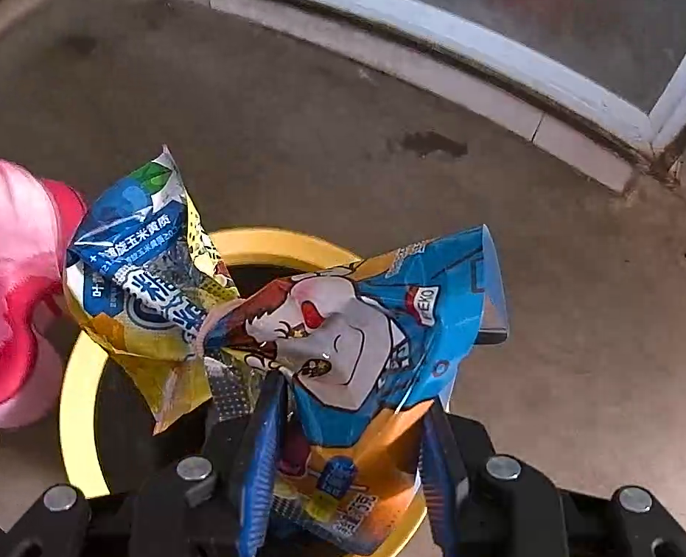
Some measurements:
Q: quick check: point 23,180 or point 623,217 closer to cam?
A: Point 23,180, by the look of it.
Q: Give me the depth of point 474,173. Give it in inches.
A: Estimated at 27 in.
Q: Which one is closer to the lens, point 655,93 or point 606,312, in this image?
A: The nearer one is point 655,93.
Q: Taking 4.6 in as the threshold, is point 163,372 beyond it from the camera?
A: yes
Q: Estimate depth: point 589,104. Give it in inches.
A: Close to 22 in.
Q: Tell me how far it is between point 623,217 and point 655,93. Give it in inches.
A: The distance is about 9 in.
